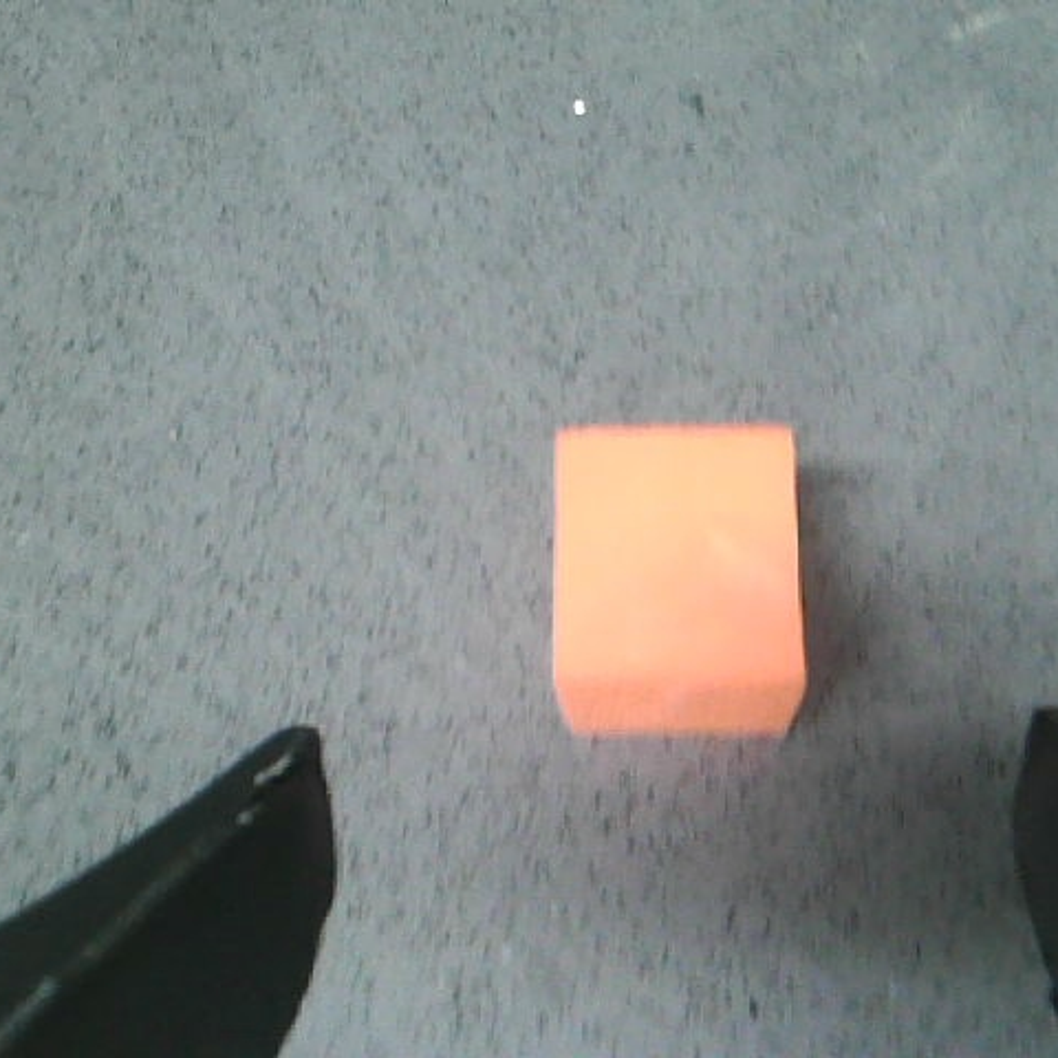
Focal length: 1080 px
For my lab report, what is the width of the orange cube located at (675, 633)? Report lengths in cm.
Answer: About 5.8 centimetres.
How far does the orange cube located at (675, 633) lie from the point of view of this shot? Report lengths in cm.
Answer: Close to 25.0 centimetres.
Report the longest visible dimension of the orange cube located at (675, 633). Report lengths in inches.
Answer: Estimated 3.3 inches.
